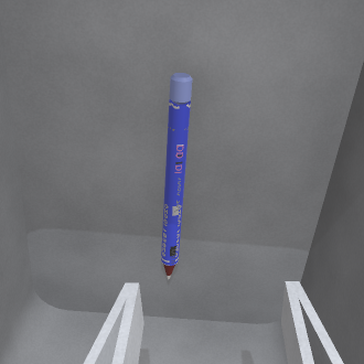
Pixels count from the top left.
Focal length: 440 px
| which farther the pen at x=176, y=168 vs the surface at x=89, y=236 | surface at x=89, y=236 |
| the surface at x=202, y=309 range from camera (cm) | 21.0 |
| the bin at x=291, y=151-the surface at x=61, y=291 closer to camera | bin at x=291, y=151 |
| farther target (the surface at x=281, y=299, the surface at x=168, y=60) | surface at x=281, y=299 |
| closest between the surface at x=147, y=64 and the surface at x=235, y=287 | surface at x=147, y=64 |
